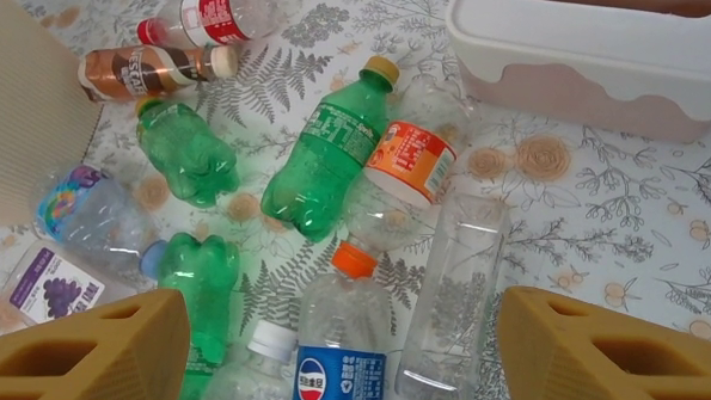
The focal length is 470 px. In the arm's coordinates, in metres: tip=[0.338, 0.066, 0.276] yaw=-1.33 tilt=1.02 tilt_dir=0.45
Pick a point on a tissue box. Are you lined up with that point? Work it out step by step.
Tissue box: pixel (602, 22)
Where the gripper would land if lowered vertically: (461, 376)
Gap right in the picture: about 0.120 m
Gap up in the picture: about 0.198 m
Picture right, in the arm's axes = (cos(yaw), sin(yaw)) = (cos(-1.33), sin(-1.33)) = (0.238, -0.971)
Picture up, in the arm's axes = (-sin(yaw), cos(yaw)) = (0.971, 0.238)
Move = gap right * picture right + gap up * picture up = 0.120 * (0.238, -0.971) + 0.198 * (0.971, 0.238) = (0.221, -0.069) m
Goal = tip + move = (0.338, 0.066) + (0.221, -0.069) = (0.559, -0.003) m
Distance to move = sqrt(0.221^2 + (-0.069)^2) = 0.232 m
Lined up (within 0.02 m)? 0.232 >= 0.02, so no
